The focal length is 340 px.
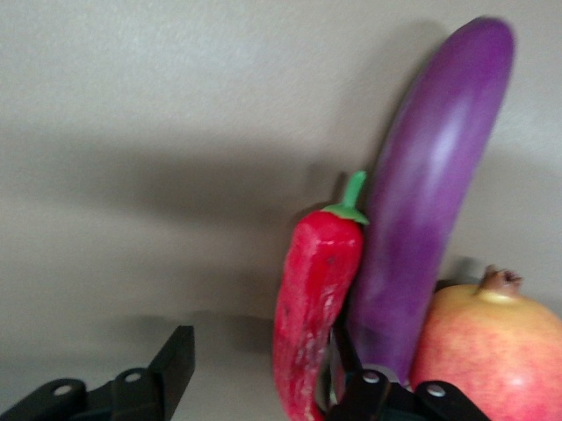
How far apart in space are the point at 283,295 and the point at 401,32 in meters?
0.131

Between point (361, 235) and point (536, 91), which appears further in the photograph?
point (536, 91)

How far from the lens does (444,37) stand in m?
0.157

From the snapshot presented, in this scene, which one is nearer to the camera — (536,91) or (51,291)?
(51,291)

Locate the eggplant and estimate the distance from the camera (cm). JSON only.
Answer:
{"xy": [430, 203], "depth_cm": 13.7}

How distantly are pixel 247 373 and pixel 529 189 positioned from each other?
0.192 meters

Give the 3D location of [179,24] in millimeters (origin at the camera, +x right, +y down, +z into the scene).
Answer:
(-41, -75, 132)

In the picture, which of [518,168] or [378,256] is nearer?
[378,256]

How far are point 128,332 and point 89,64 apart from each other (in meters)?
0.121

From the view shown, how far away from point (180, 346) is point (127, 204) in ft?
0.212

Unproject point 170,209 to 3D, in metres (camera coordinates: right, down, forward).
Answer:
(-0.051, -0.002, 0.153)

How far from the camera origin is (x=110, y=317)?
0.529 ft

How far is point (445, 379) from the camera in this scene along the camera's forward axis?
15.2cm

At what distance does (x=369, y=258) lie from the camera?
0.148 meters

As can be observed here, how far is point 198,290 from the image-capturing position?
6.60 inches

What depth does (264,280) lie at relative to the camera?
0.175 metres

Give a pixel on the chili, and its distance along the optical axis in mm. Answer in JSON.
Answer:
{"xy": [315, 297], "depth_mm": 144}

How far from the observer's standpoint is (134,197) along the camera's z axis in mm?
148

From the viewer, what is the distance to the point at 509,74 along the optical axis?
0.131 metres
